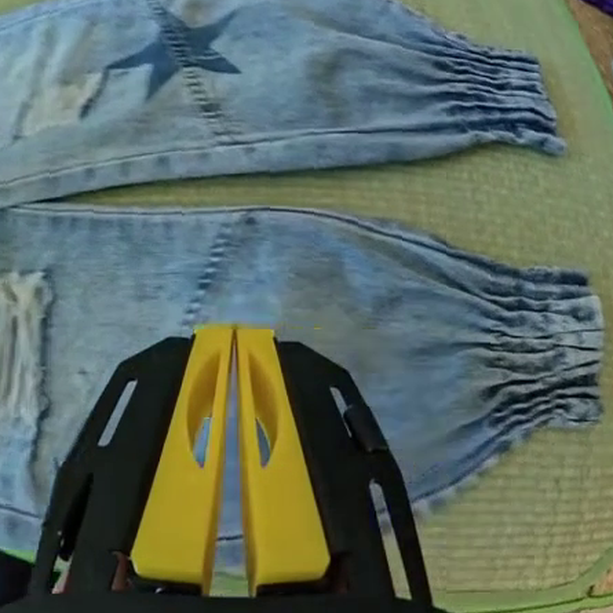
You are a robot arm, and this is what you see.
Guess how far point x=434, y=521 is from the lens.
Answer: It's roughly 17.8 cm from the lens.
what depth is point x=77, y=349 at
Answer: It's roughly 18.7 cm from the lens.
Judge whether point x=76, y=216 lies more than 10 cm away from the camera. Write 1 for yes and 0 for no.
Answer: 1
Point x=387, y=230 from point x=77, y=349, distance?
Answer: Best guess: 18.0 cm.
